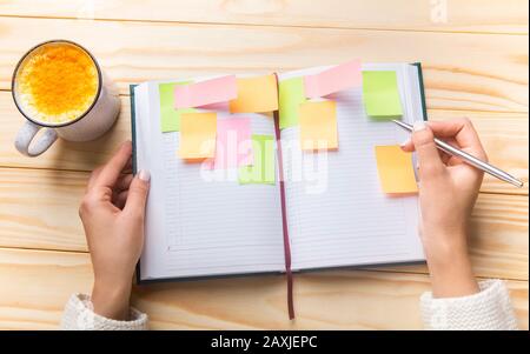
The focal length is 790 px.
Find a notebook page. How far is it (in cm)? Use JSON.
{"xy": [350, 187], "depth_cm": 79.9}
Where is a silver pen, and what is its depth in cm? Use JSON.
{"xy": [469, 159], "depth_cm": 76.4}
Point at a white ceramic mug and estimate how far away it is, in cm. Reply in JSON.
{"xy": [73, 126], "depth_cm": 77.5}
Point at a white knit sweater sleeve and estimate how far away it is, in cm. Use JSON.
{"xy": [471, 309], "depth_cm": 73.7}
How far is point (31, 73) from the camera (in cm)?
76.3
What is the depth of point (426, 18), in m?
0.87
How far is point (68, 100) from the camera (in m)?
0.76
